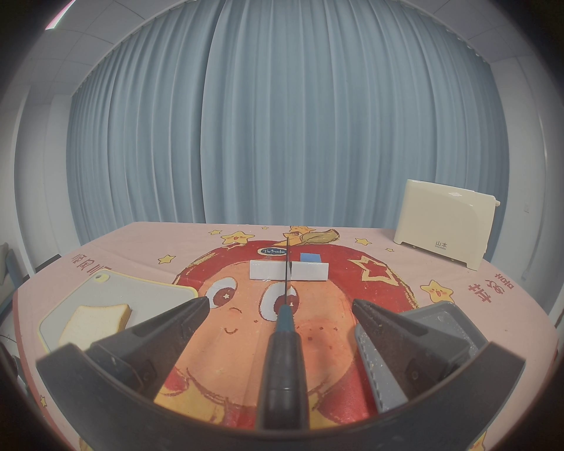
Question: Compare the spot at pixel [322, 229] with the white holder located at [311, 271]: which one is closer to the camera?
Answer: the white holder located at [311, 271]

Question: The spot at pixel [412, 270] to the spot at pixel [193, 346], how far?
Answer: 341 millimeters

Question: nearer the camera? the spot at pixel [193, 346] or the spot at pixel [379, 272]
Answer: the spot at pixel [193, 346]

Question: Could you estimate how much farther the spot at pixel [412, 262] is from the camera than the spot at pixel [340, 328]?
Answer: 103 millimeters

